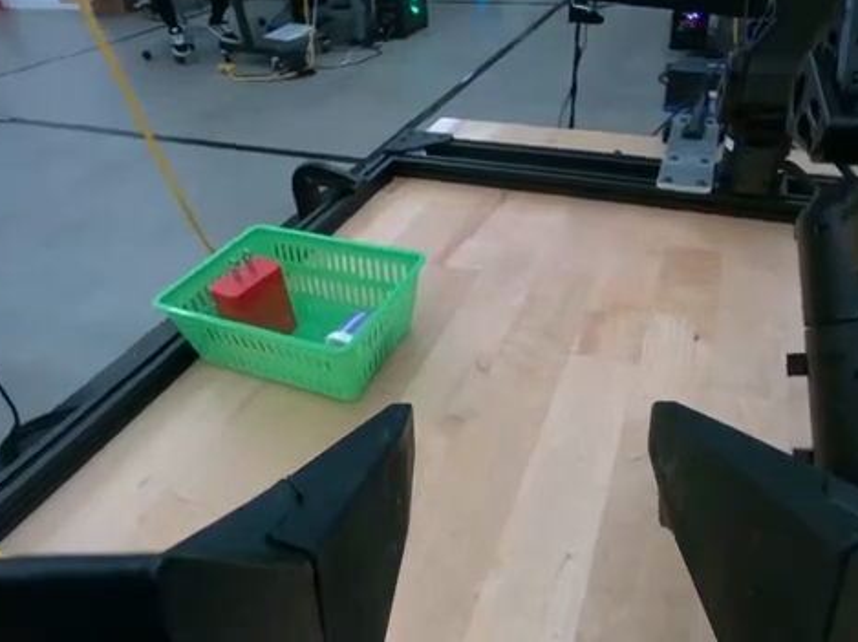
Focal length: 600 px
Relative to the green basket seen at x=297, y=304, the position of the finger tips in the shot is lower.
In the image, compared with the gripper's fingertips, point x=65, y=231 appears higher.
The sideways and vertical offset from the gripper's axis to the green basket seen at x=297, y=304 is 15 centimeters left and 10 centimeters down.
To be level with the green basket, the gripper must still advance 35 centimeters.
